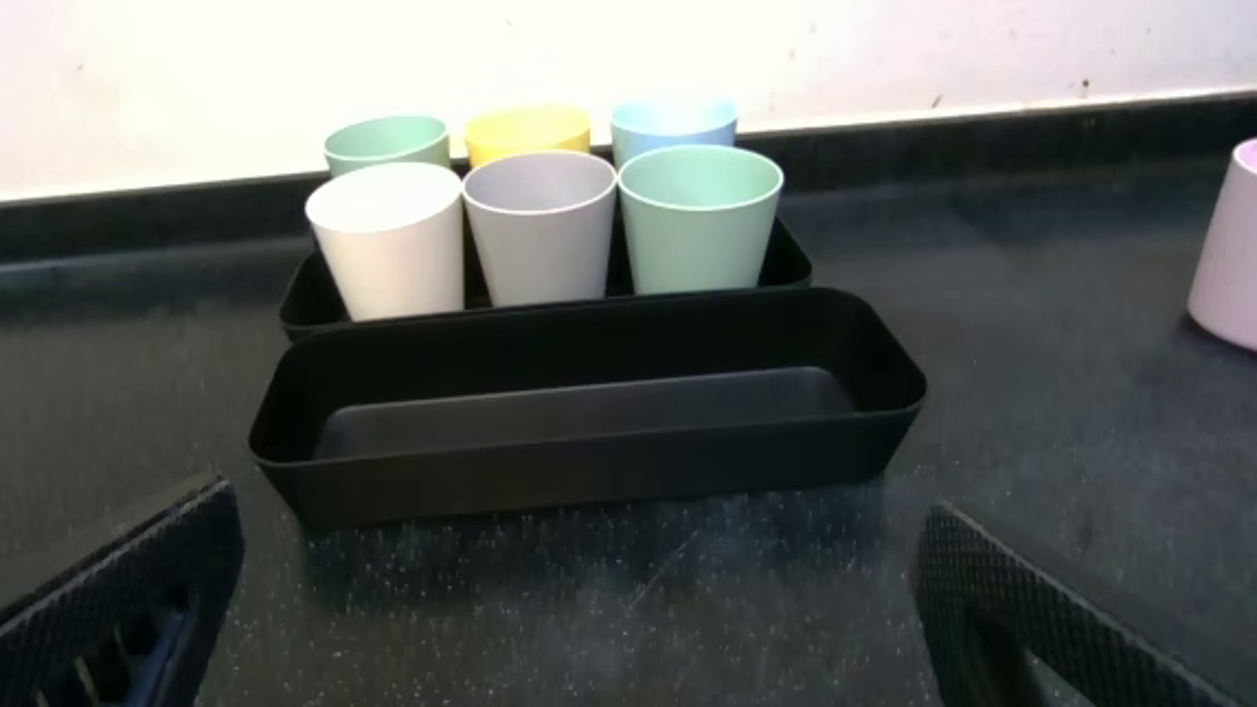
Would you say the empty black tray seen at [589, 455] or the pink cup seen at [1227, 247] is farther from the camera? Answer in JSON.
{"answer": "pink cup"}
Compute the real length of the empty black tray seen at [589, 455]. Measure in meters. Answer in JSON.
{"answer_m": 0.264}
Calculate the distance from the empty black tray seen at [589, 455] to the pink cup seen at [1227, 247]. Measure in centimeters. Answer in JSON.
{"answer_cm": 32.6}
